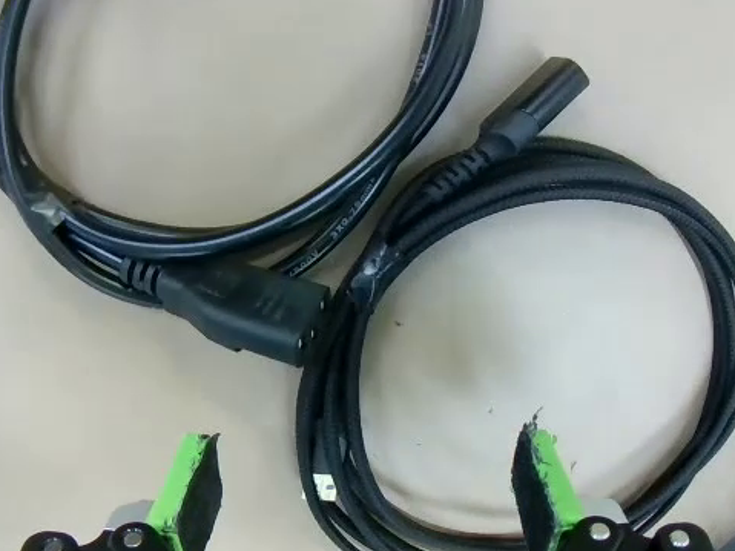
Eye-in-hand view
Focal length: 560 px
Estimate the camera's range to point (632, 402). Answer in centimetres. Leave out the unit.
18.9
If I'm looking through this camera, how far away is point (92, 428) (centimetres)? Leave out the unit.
18.0
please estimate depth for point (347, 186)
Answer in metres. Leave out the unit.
0.152
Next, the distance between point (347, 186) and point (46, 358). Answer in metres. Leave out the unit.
0.121
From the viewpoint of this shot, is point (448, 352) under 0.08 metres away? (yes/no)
no
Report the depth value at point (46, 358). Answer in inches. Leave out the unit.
6.8
